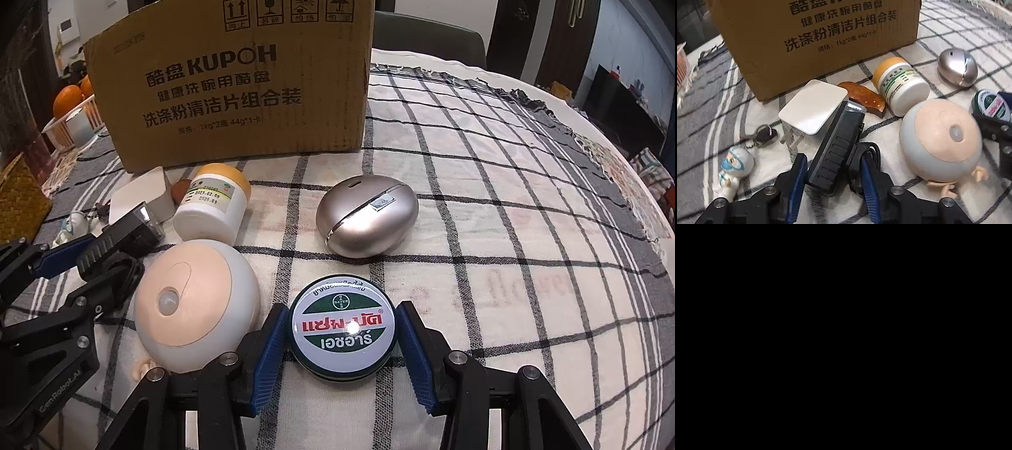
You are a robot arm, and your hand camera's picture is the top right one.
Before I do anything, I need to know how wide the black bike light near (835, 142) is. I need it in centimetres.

2.0 cm

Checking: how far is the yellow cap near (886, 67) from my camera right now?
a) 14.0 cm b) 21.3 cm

a

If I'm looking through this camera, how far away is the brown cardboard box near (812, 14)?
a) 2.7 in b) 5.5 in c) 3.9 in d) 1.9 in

b

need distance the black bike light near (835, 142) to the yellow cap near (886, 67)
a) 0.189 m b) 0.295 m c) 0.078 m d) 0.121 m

c

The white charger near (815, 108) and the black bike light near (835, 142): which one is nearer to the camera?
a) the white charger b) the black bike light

b

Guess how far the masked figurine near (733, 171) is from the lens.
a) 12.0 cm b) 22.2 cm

a

